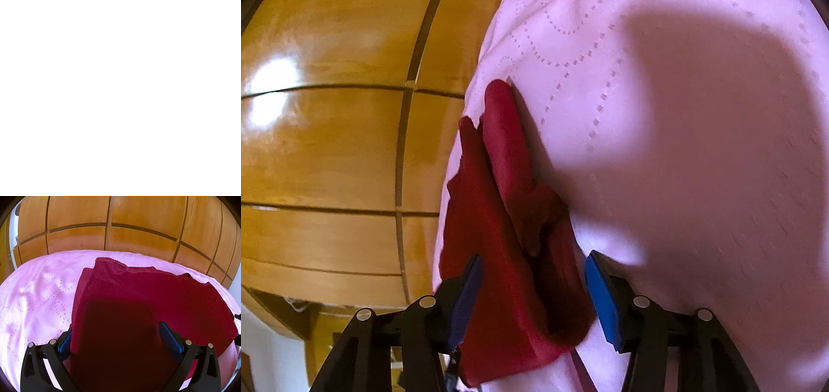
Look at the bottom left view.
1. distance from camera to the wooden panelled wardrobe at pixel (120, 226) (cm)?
Its depth is about 37.1 centimetres.
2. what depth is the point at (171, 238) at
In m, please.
0.388 metres or so.
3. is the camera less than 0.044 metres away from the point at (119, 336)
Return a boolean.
False
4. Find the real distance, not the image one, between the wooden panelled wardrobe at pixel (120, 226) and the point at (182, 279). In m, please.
0.390 metres
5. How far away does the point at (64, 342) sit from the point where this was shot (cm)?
6.9 centimetres, roughly.
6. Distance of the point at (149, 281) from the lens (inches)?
Roughly 7.1 inches.
